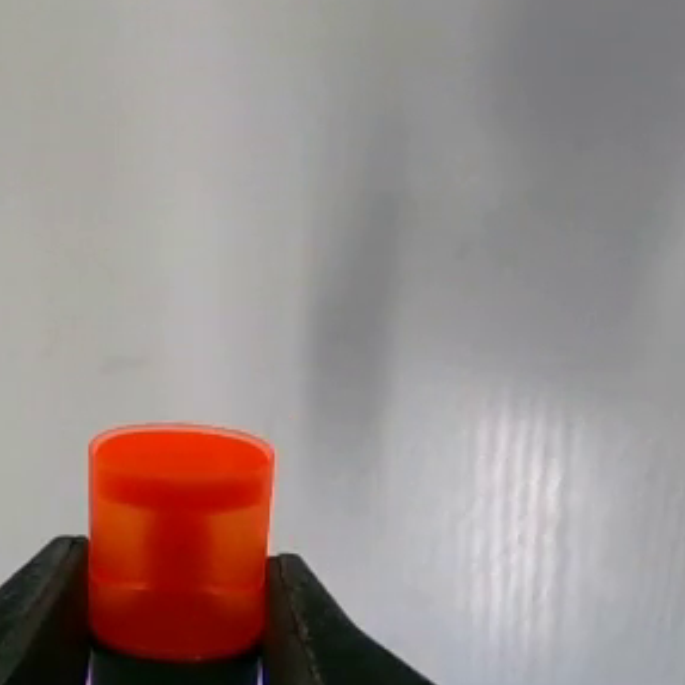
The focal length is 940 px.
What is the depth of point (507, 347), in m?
0.30
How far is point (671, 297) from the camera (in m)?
0.28
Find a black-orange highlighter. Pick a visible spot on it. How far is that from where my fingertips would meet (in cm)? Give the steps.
Where the fingertips would meet: pixel (174, 572), depth ~ 14.9 cm
Black-orange highlighter: pixel (177, 492), depth ~ 12.8 cm
Ahead = object depth - fingertip depth = 12.8 - 14.9 = -2.1 cm
Right of the fingertips ~ 0.1 cm
Down from the fingertips ~ -1.3 cm
Total distance = sqrt(ahead**2 + right**2 + down**2) = sqrt((-2.1)**2 + 0.1**2 + (-1.3)**2) = 2.5 cm
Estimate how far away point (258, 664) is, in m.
0.14
